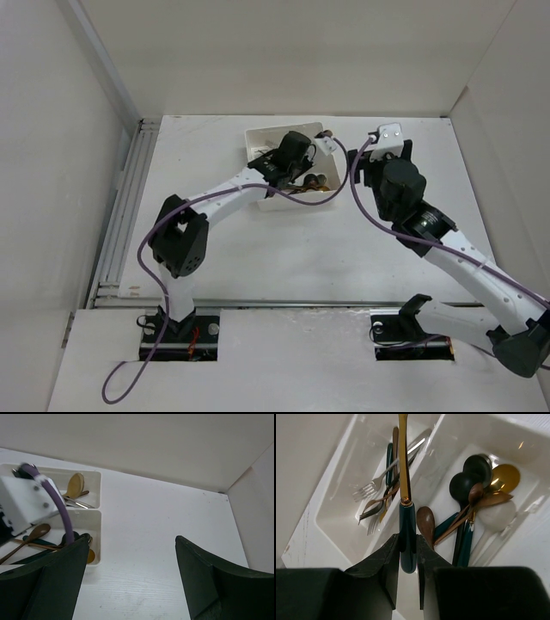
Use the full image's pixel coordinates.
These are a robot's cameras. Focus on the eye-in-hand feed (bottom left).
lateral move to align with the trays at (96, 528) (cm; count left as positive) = 10.9
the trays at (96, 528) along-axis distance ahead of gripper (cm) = 20.2
